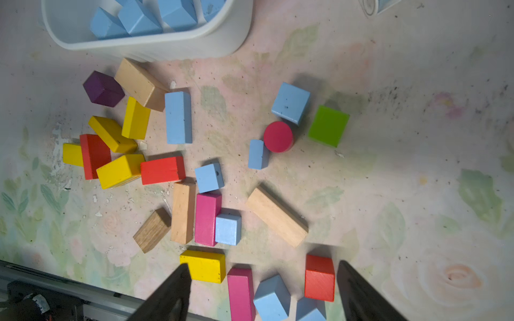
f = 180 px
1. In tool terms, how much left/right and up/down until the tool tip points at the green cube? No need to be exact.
Move the gripper 7cm right and 5cm up.
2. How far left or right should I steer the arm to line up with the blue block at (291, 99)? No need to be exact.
From here, 3cm right.
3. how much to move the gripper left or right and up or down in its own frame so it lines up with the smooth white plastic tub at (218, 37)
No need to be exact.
Move 4cm left and 11cm up.
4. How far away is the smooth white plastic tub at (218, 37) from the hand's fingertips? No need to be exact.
Distance is 19cm.
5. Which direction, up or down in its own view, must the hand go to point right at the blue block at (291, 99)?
The gripper should go up.
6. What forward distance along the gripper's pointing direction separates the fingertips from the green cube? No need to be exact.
Around 11cm to go.
